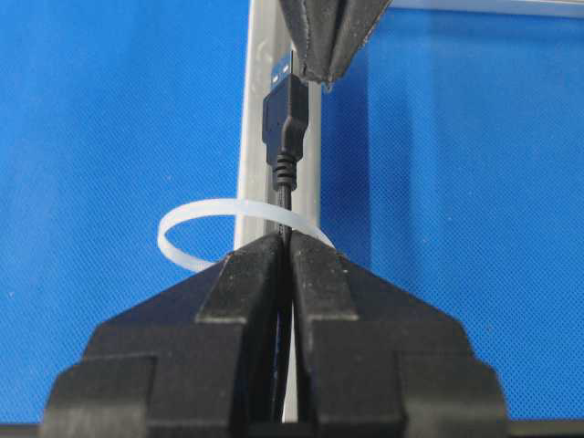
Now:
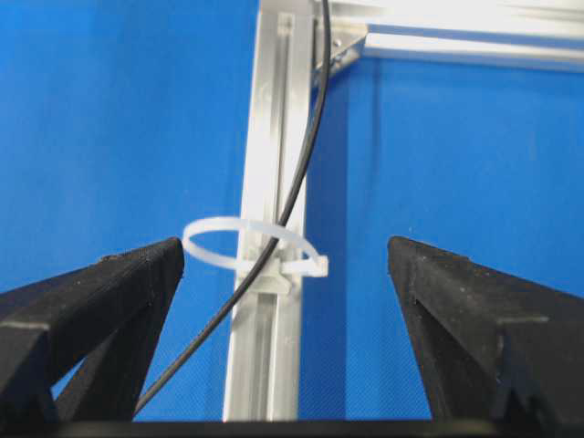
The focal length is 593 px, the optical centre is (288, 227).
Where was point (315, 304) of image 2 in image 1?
hidden
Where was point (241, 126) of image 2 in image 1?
[236, 91]
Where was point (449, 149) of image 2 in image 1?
[493, 114]
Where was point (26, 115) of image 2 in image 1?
out of view
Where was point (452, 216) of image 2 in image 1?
[500, 198]
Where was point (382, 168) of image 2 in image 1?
[412, 139]
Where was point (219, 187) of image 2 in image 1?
[211, 167]
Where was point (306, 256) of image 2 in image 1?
hidden
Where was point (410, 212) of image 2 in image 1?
[448, 193]
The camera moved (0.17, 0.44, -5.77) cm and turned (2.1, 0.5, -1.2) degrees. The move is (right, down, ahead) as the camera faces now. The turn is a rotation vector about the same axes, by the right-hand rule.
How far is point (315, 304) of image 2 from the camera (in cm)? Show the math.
Same point in image 1: hidden, so can't triangulate
Depth by eye ≈ 28.2 cm
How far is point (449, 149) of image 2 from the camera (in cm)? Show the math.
Same point in image 1: (493, 114)
Lens distortion: small
Corrected for the turn = (493, 114) rotated by (-2.1, -0.5, 1.2) degrees = (488, 141)
Shift in x = 488 - 449 = 39 px
Pixels from centre = 488 - 288 = 200 px
Depth = (focal length × move right - pixels from centre × move ahead) / shift = (593 × 0.17 - 200 × (-5.77)) / 39 = (100.81 - (-1154)) / 39 = 1254.81 / 39 = 32.2 cm
